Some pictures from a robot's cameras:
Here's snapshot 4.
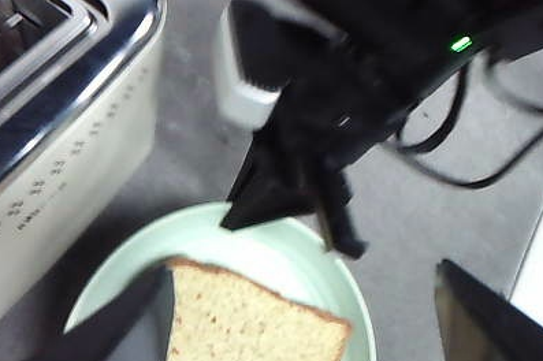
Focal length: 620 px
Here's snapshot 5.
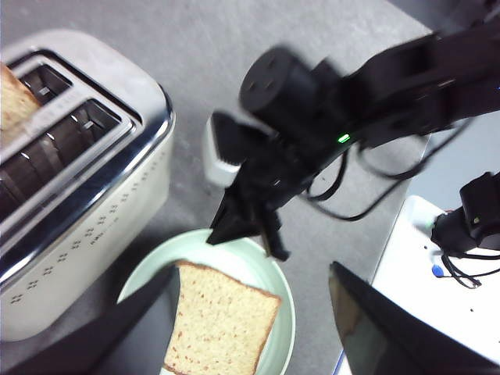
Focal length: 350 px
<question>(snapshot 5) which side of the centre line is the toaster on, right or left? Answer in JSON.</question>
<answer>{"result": "left"}</answer>
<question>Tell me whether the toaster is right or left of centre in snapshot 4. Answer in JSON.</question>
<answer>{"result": "left"}</answer>
